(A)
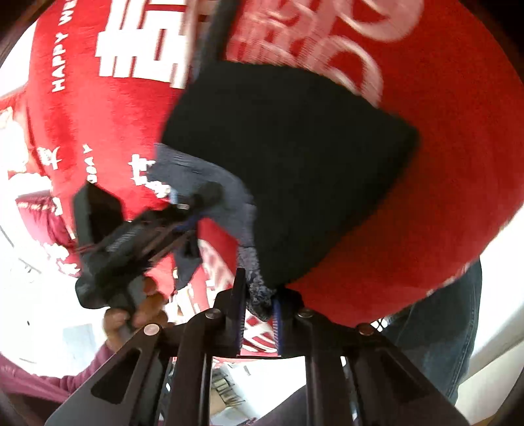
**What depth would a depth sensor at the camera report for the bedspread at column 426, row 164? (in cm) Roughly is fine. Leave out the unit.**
8

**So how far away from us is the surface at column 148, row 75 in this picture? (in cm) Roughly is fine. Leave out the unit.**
30

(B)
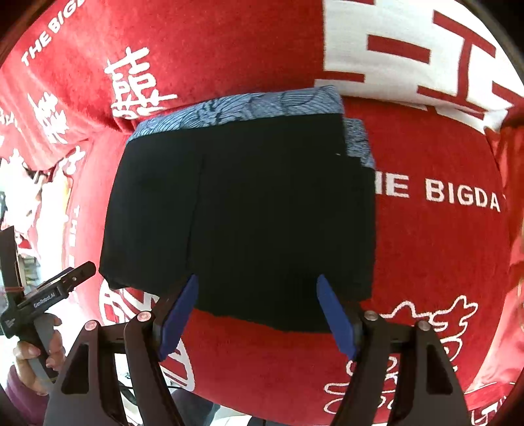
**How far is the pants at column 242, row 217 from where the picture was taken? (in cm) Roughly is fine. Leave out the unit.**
15

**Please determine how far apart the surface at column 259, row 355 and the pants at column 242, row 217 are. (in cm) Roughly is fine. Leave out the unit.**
15

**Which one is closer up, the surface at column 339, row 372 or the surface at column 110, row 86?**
surface at column 339, row 372

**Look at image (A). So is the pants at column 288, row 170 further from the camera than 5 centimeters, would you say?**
yes

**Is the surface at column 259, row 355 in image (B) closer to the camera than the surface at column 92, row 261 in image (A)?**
no

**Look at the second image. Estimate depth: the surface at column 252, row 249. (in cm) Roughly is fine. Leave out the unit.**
14

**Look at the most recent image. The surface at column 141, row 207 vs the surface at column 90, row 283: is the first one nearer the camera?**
yes

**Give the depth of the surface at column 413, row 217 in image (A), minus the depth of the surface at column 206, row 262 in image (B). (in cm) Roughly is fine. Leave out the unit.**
-5

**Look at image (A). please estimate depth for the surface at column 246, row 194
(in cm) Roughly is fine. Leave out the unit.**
15

